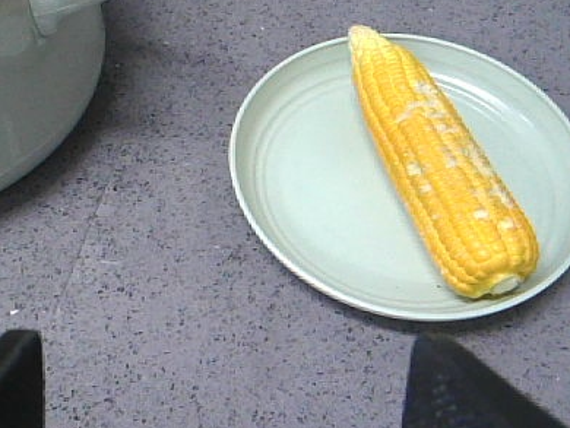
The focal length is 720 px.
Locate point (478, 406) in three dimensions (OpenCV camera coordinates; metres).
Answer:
(0.025, 0.025, 0.095)

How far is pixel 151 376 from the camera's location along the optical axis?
1.152ft

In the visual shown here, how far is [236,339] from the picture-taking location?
1.196 feet

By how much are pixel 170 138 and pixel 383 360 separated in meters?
0.182

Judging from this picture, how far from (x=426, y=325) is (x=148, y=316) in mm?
142

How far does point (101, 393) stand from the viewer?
0.344 meters

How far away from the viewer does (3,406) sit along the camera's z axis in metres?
0.095

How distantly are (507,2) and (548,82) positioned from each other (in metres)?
0.080

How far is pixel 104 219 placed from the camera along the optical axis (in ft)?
1.313

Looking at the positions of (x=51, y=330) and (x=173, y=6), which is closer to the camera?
(x=51, y=330)

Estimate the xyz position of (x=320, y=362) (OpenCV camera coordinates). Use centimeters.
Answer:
(1.8, 7.4, 36.1)

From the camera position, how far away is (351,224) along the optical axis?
39.9 centimetres

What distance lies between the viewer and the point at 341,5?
0.516 metres

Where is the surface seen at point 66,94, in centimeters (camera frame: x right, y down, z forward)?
(-11.6, -6.4, 37.9)

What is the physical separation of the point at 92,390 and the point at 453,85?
27.7 cm

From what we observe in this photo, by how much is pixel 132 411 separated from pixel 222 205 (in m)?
0.126

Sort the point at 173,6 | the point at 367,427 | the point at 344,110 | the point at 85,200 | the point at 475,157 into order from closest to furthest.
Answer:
the point at 367,427 < the point at 475,157 < the point at 85,200 < the point at 344,110 < the point at 173,6

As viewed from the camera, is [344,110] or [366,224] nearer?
[366,224]

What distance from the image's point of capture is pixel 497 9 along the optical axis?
52.1cm

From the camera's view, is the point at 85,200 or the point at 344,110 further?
the point at 344,110

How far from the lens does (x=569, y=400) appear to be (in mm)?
361

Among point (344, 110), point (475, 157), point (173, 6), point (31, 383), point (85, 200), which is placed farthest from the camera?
point (173, 6)

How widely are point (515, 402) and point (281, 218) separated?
30.0 centimetres
